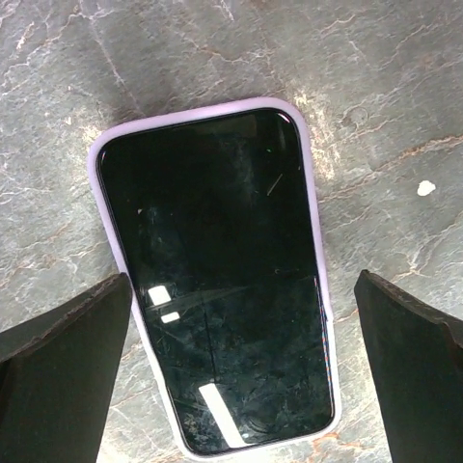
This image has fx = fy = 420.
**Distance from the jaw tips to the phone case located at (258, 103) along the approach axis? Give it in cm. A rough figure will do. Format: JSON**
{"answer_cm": 4}

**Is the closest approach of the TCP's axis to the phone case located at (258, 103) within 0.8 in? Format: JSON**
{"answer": false}

